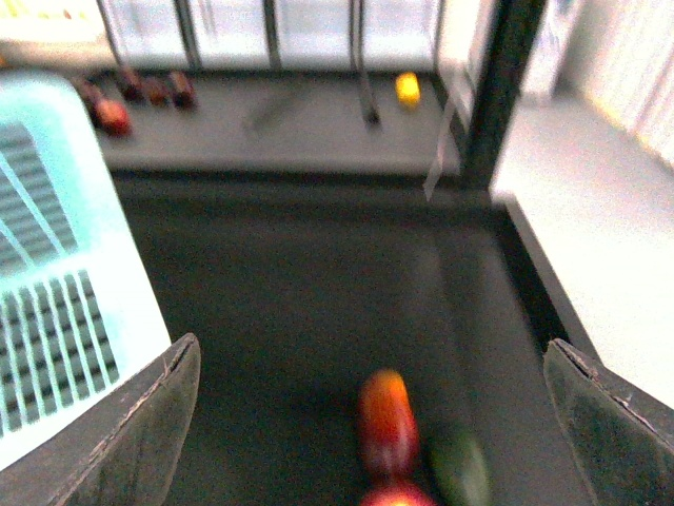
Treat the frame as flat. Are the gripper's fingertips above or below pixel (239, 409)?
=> In the frame, the gripper's fingertips are above pixel (239, 409).
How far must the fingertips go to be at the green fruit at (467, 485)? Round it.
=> 28 cm, roughly.
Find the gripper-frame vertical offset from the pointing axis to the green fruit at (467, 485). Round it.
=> Go 24 cm down.
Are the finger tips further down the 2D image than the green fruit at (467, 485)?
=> No.
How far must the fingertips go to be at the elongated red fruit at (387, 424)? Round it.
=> 27 cm, roughly.
